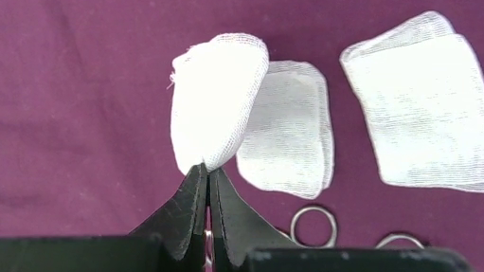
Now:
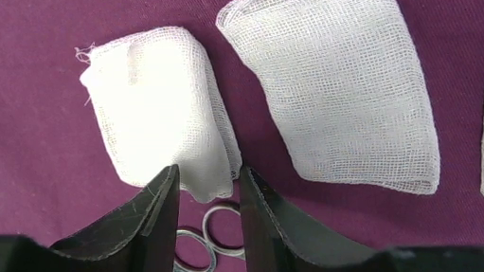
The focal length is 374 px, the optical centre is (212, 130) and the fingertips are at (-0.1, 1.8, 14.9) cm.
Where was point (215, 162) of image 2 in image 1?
[314, 167]
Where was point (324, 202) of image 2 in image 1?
[401, 203]
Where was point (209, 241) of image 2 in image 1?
[294, 239]
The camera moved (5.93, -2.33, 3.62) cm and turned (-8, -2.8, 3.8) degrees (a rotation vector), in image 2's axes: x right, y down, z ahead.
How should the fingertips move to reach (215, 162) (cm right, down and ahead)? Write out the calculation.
Same point in image 1: (314, 167)
Lens distortion: small
Without the rotation = (314, 167) rotated by (8, 2.8, -3.8) degrees = (334, 107)
Parallax in x = 334 - 215 = 119 px
Pixels from centre = 334 - 212 = 122 px
Depth = (focal length * move right - pixels from centre * move ahead) / parallax = (374 * 5.93 - 122 * 3.62) / 119 = (2217.82 - 441.64) / 119 = 1776.18 / 119 = 14.9 cm
Right of the camera = (x - centre x) * depth / focal length = (215 - 212) * 14.9 / 374 = 0.1 cm
Down from the camera = (y - centre y) * depth / focal length = (162 - 130) * 14.9 / 374 = 1.3 cm
Offset = (right, down, depth) - fingertips = (0.1, 1.3, 14.9) - (-0.1, 1.8, 14.9) = (0.2, -0.5, 0.0) cm
Is that point where the fingertips would close? yes
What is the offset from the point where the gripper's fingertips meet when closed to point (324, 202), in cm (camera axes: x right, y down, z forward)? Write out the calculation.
Same point in image 1: (401, 203)
Lens distortion: small
Without the rotation = (401, 203) rotated by (8, 2.8, -3.8) degrees = (424, 138)
Parallax in x = 424 - 324 = 100 px
Pixels from centre = 424 - 212 = 212 px
Depth = (focal length * move right - pixels from centre * move ahead) / parallax = (374 * 5.93 - 212 * 3.62) / 100 = (2217.82 - 767.44) / 100 = 1450.38 / 100 = 14.5 cm
Right of the camera = (x - centre x) * depth / focal length = (324 - 212) * 14.5 / 374 = 4.3 cm
Down from the camera = (y - centre y) * depth / focal length = (202 - 130) * 14.5 / 374 = 2.8 cm
Offset = (right, down, depth) - fingertips = (4.3, 2.8, 14.5) - (-0.1, 1.8, 14.9) = (4.4, 1.0, -0.4) cm
Is that point where the fingertips would close? maybe
